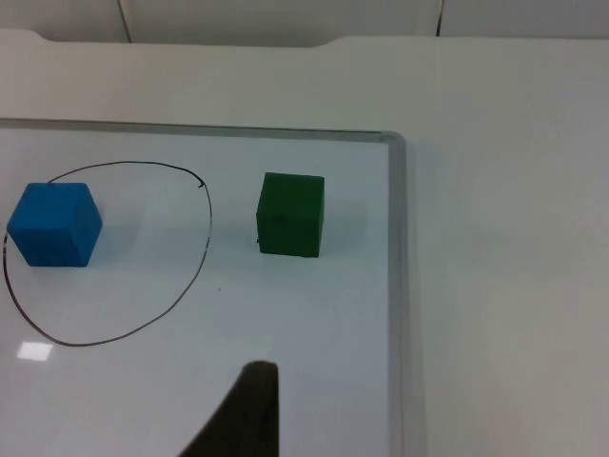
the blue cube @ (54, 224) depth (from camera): 0.45 m.
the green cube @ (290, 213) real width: 0.05 m.
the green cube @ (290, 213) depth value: 0.45 m.
